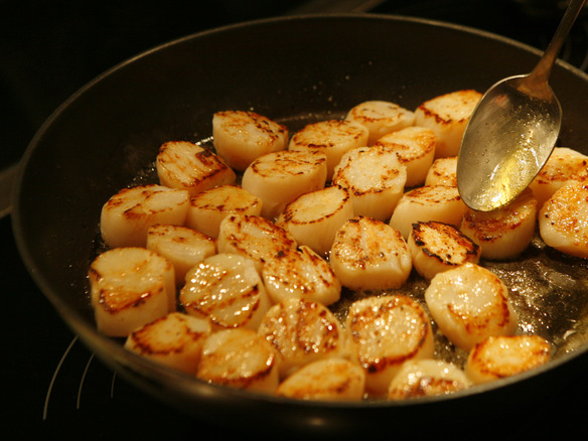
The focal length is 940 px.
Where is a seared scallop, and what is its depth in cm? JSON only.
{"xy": [387, 337], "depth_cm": 35.4}
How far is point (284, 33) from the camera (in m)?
0.484
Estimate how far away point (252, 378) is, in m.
0.330
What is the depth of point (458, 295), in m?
0.369
